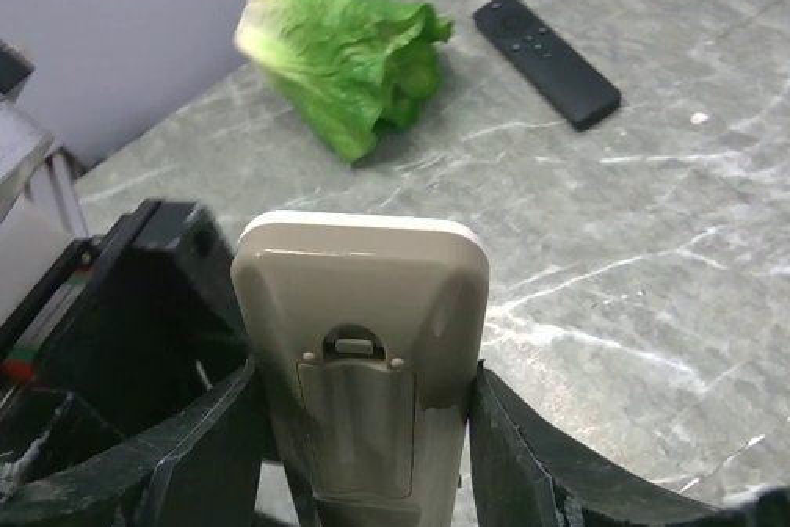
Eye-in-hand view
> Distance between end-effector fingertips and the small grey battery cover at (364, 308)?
36 mm
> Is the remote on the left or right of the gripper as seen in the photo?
Right
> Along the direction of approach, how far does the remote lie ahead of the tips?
312 mm
